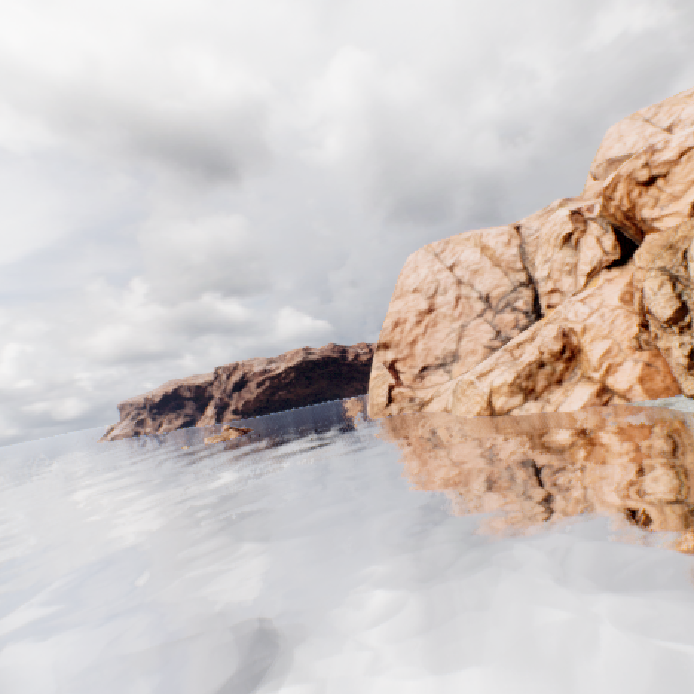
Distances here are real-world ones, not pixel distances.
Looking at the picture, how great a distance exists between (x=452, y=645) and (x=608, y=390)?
37.1 meters

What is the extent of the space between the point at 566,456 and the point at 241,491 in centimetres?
2456

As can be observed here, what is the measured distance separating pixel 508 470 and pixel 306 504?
12.8m

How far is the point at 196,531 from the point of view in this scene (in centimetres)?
3007

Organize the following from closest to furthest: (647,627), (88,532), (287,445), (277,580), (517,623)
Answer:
(647,627), (517,623), (277,580), (88,532), (287,445)

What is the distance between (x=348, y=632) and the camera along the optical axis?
15044mm

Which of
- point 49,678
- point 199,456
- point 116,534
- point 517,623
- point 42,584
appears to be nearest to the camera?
point 517,623

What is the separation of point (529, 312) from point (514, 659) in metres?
64.3

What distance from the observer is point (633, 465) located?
2453cm

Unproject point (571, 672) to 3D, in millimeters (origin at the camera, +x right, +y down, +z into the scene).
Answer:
(5289, 7627, 11137)

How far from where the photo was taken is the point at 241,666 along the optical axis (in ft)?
47.7

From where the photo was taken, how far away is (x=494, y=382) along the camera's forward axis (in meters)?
51.0

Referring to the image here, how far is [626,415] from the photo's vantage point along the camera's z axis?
36.9 meters

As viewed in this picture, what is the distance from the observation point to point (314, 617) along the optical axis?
53.8 feet

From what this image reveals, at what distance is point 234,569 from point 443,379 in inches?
2231

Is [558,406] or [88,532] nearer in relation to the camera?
[88,532]

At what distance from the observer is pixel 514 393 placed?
1924 inches

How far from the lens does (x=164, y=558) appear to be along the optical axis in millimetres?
26290

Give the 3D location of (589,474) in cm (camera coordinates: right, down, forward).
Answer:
(1286, 676, 2472)

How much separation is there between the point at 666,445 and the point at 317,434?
4413cm

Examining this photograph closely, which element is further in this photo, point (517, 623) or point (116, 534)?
point (116, 534)

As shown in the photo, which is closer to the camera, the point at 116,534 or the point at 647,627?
the point at 647,627

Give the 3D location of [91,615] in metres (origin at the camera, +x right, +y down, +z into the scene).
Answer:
(-10.50, 11.11, 20.67)
